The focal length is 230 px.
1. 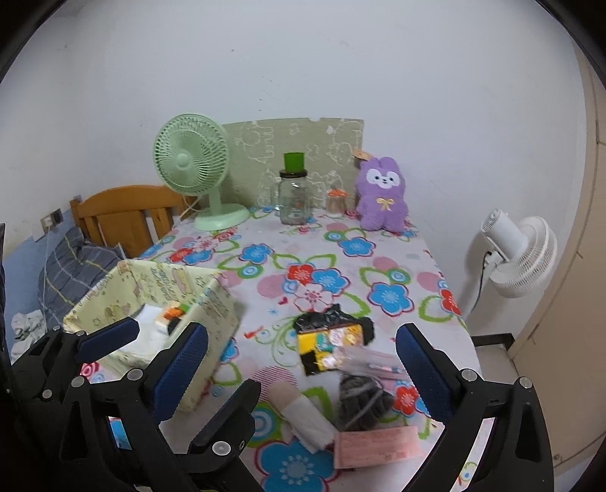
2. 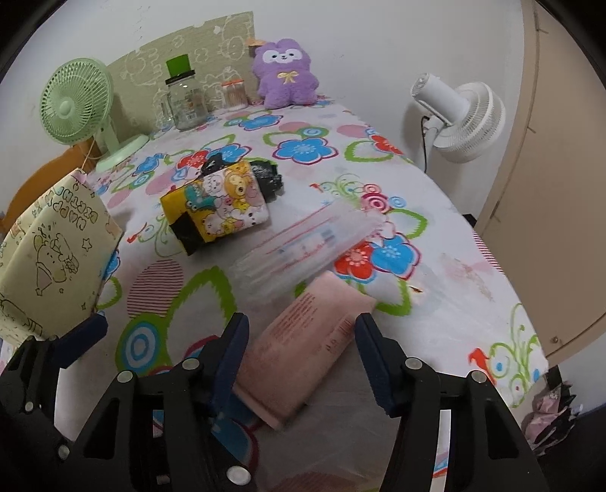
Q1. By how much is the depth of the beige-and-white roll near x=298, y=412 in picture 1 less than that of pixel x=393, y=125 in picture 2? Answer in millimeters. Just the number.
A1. 434

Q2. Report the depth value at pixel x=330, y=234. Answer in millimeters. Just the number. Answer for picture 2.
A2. 150

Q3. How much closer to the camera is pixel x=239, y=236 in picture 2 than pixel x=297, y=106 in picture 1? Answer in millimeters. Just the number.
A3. 380

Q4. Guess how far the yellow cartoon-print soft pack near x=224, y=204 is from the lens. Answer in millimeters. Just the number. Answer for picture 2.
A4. 164

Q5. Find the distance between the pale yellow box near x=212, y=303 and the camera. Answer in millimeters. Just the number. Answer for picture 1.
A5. 244

